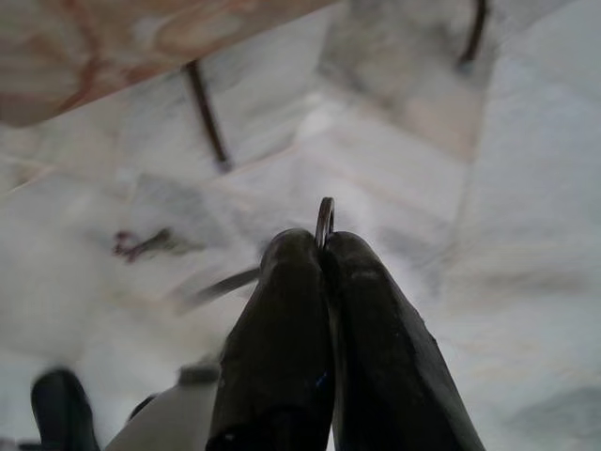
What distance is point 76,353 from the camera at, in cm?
63.0 cm.
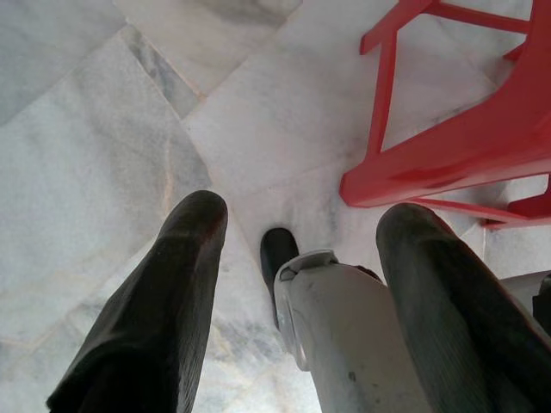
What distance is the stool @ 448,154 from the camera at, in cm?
36.5 cm.
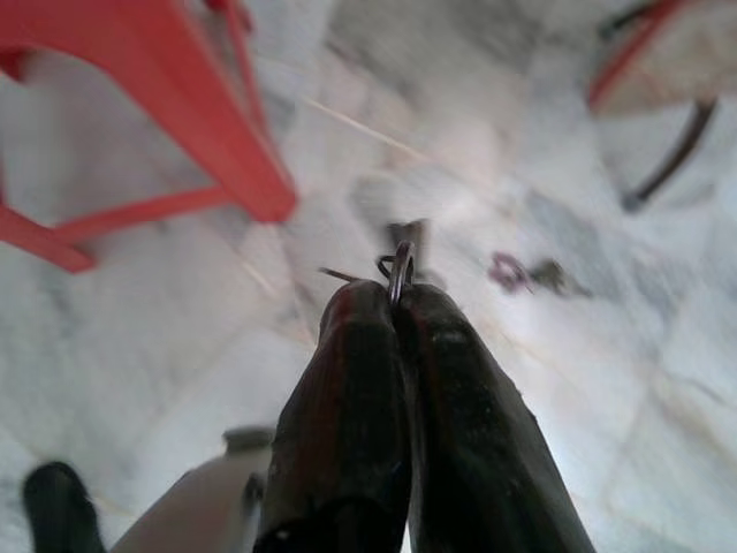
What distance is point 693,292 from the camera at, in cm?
66.1 cm.
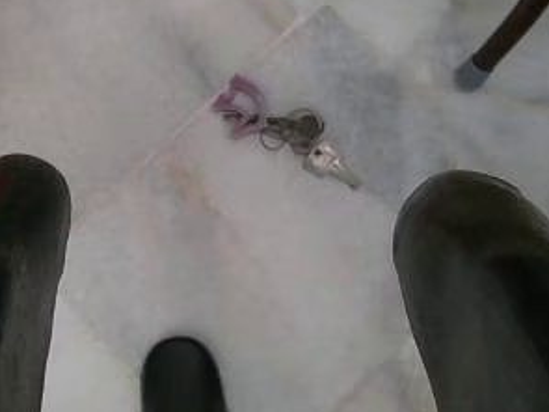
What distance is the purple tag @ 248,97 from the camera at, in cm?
70.0 cm.
